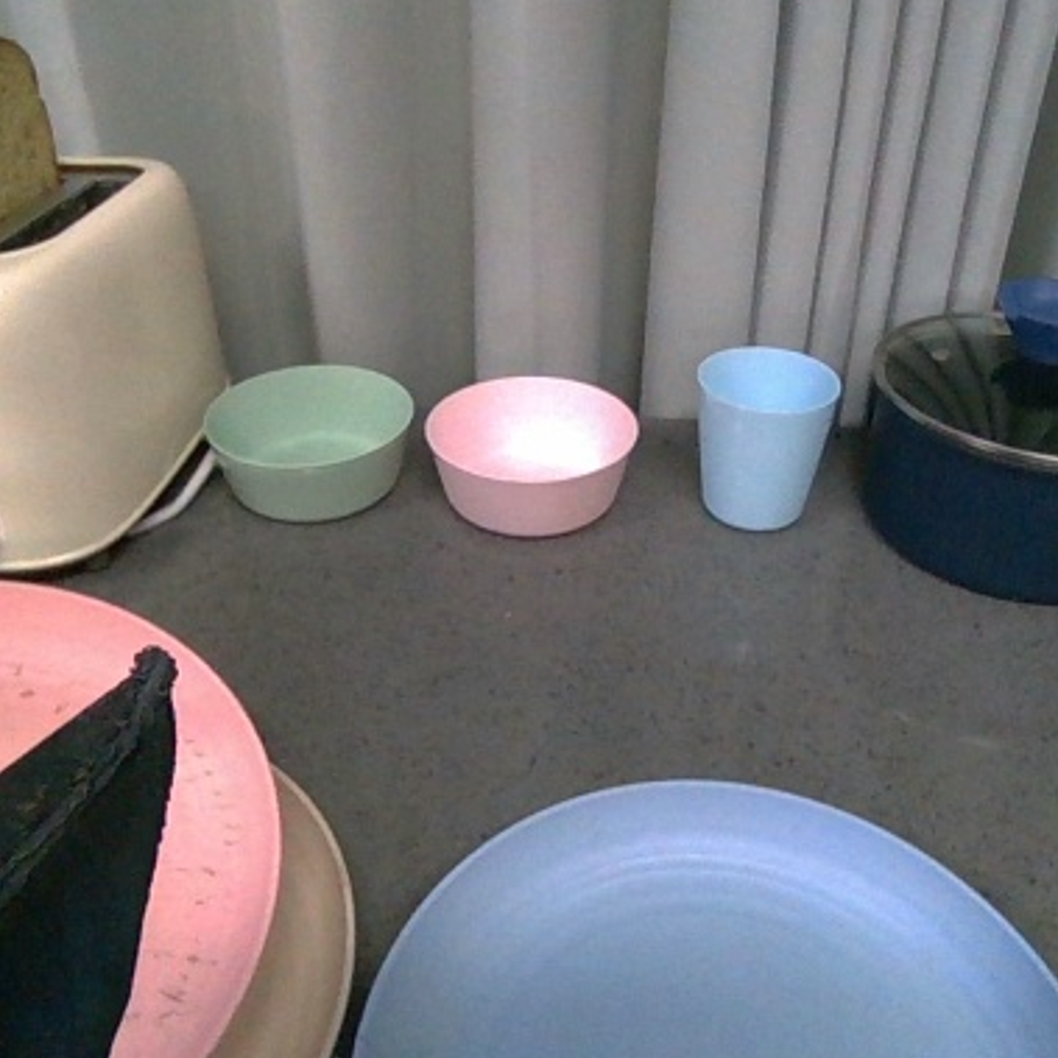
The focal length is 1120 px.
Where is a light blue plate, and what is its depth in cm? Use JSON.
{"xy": [679, 944], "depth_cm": 38.7}
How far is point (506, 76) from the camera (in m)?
0.618
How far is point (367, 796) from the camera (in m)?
0.453
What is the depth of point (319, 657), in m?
0.527
